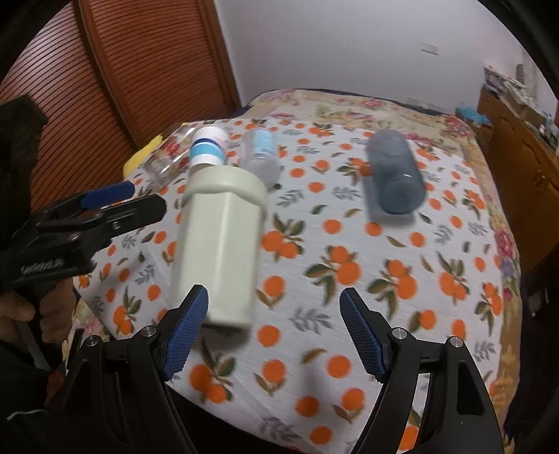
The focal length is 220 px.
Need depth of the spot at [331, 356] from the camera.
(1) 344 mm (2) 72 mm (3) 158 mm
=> 3
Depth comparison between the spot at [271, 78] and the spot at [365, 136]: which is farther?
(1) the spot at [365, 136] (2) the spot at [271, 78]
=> 2
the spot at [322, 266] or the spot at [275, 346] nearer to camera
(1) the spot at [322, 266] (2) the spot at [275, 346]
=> 2
